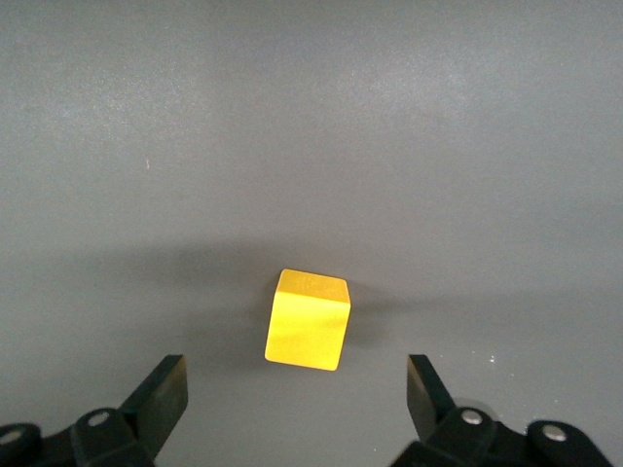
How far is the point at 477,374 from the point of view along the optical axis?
0.309 m

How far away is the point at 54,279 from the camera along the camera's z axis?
292 mm

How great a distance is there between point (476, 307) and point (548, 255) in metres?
0.068

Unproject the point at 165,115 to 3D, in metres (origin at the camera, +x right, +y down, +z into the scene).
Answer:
(-0.106, -0.086, 0.268)

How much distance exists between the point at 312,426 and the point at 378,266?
0.493 ft

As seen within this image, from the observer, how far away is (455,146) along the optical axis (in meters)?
0.273

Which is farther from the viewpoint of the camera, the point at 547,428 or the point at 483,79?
the point at 483,79

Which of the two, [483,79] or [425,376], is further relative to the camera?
[483,79]

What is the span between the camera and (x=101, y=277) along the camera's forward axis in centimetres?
29.2

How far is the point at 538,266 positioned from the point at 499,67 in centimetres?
15.1

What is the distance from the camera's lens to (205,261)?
11.38 inches

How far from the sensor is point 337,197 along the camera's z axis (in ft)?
0.918

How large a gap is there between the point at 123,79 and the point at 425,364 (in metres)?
0.267

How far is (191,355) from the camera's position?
0.305m

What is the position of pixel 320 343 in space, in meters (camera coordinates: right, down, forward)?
(0.004, 0.071, 0.246)

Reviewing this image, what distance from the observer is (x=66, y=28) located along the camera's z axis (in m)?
0.257

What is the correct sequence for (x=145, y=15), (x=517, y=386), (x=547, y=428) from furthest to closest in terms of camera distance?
(x=517, y=386) → (x=145, y=15) → (x=547, y=428)

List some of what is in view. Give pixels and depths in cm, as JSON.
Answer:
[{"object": "block", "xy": [309, 319], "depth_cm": 24.2}]
